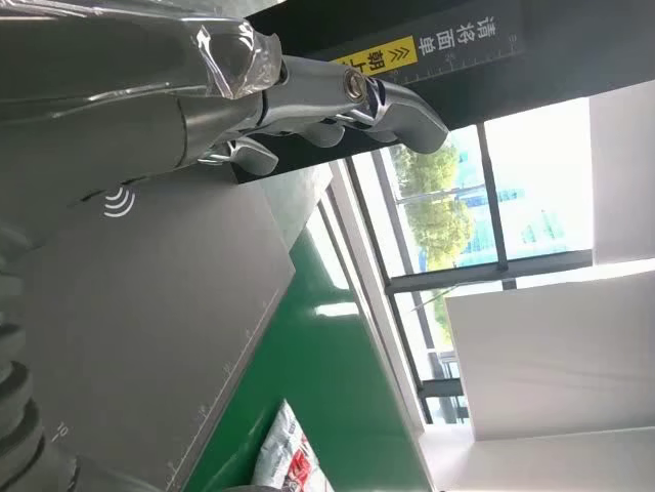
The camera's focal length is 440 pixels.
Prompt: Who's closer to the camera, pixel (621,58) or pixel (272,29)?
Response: Pixel (621,58)

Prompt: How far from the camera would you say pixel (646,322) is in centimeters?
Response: About 180.2 centimeters

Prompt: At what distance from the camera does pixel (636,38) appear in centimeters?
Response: About 31.4 centimeters

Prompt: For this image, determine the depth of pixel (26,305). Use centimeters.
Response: About 23.0 centimeters

